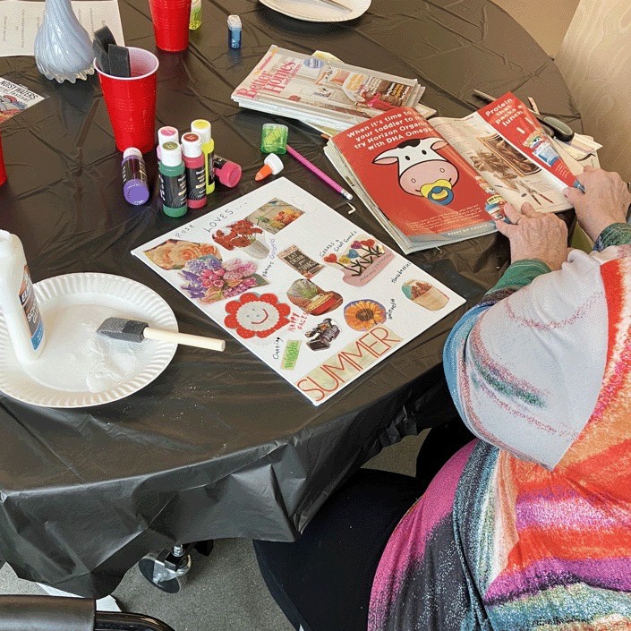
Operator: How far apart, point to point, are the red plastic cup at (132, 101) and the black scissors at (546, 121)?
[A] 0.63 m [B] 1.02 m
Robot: [A] 0.63 m
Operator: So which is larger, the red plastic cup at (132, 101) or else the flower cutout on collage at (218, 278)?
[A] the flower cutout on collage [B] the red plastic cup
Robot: [B] the red plastic cup
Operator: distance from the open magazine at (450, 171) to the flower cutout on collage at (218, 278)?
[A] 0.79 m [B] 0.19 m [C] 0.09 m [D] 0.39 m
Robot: [D] 0.39 m
